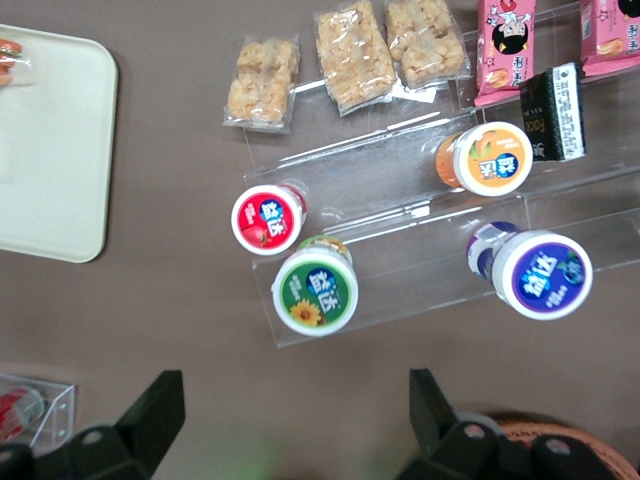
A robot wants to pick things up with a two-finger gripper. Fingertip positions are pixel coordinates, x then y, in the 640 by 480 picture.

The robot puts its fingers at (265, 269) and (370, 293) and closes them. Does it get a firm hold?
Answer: Yes

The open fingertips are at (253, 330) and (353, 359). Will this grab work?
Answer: No

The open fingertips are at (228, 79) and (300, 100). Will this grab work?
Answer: Yes

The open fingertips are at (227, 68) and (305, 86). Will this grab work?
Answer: Yes

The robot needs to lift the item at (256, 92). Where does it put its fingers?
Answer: [[228, 76], [303, 89]]

